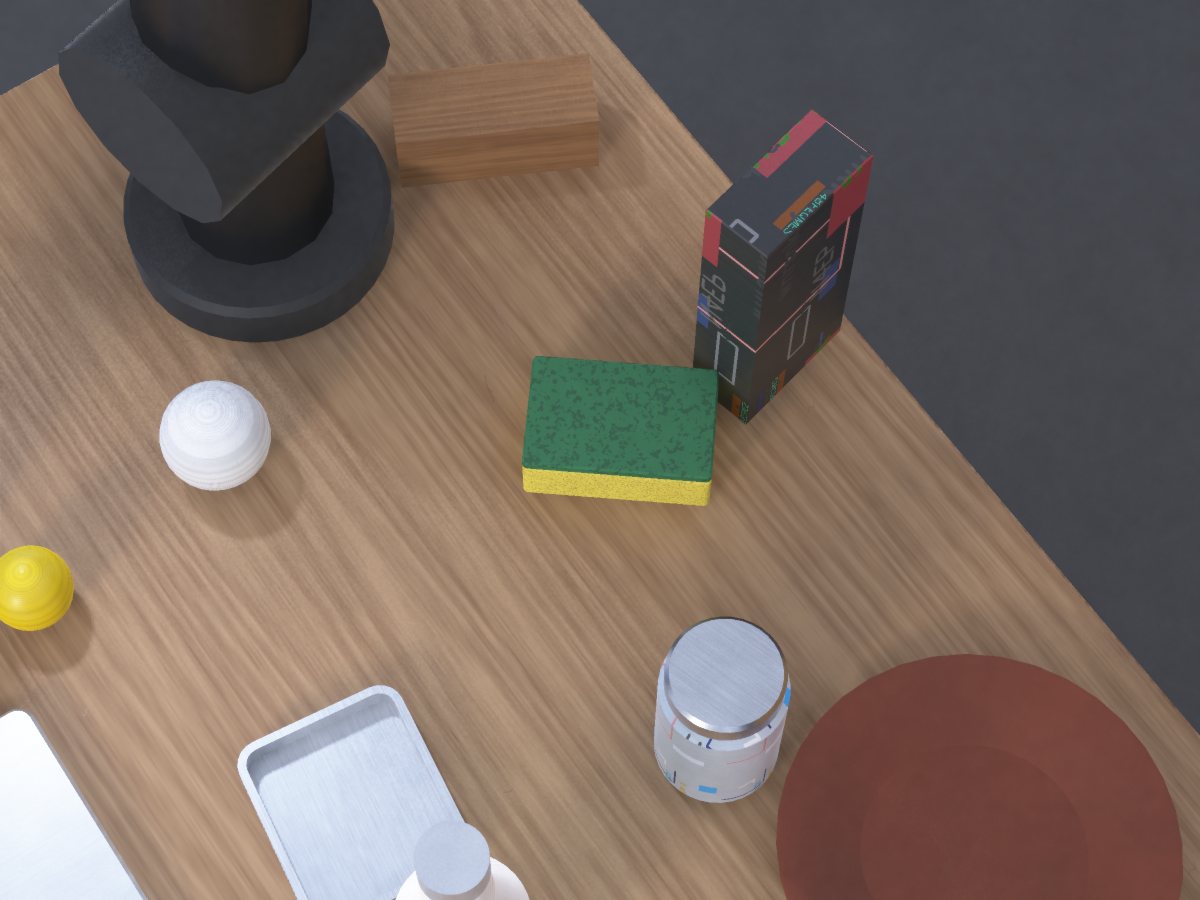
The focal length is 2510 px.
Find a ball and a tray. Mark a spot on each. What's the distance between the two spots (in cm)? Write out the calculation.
Ball: at (34, 588), depth ≈ 123.9 cm
Tray: at (347, 796), depth ≈ 123.3 cm
Offset across the image ≈ 18.6 cm
Depth offset = 123.9 - 123.3 = 0.6 cm
Straight-line distance = sqrt(offset across the image^2 + depth offset^2) = sqrt(18.6^2 + 0.6^2) = 18.6 cm
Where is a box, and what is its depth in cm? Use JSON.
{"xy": [779, 262], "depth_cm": 118.6}
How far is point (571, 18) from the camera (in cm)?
143.8
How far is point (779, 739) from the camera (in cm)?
119.6
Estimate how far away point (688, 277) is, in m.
1.36
